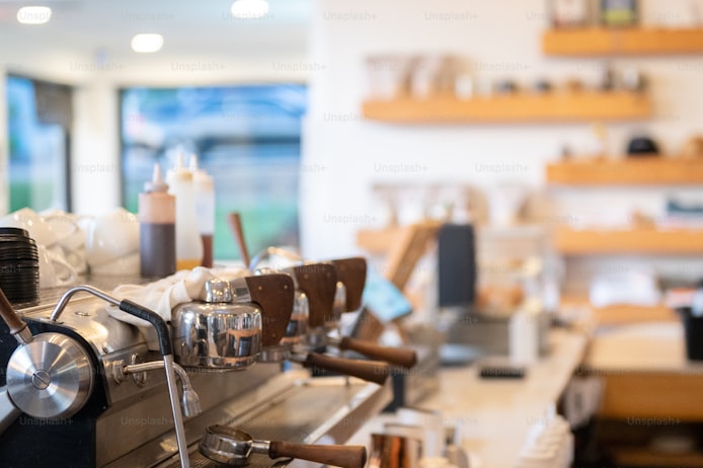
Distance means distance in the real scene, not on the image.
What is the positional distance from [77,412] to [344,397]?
0.85m

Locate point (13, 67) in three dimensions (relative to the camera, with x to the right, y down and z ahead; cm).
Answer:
(-251, -124, 820)

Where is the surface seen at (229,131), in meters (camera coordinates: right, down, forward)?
(-1.06, -0.89, 9.49)

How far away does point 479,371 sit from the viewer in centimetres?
348

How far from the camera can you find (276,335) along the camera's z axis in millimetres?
1615

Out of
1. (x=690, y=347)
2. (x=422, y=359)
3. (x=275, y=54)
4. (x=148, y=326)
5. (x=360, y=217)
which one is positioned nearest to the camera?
(x=148, y=326)

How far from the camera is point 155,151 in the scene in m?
9.43

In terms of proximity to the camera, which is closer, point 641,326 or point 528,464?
point 528,464

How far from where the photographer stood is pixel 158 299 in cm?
154

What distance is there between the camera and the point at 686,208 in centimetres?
563

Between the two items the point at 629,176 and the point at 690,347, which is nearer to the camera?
the point at 690,347

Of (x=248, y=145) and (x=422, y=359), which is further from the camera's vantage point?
(x=248, y=145)

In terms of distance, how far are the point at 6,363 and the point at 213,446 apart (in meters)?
0.32

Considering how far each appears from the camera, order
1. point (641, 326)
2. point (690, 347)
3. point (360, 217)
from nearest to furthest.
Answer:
point (690, 347), point (641, 326), point (360, 217)

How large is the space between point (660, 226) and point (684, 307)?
6.08 ft

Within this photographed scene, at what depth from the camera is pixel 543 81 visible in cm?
582

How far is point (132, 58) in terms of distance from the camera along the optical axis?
29.6 feet

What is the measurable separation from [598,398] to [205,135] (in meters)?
6.37

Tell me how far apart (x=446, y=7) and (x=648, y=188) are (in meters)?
1.49

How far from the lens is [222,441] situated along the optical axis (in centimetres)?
158

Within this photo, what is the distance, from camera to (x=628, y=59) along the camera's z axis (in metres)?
5.79

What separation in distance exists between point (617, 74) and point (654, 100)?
251mm

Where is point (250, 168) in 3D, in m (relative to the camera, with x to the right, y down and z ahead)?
(-0.87, -0.57, 9.47)
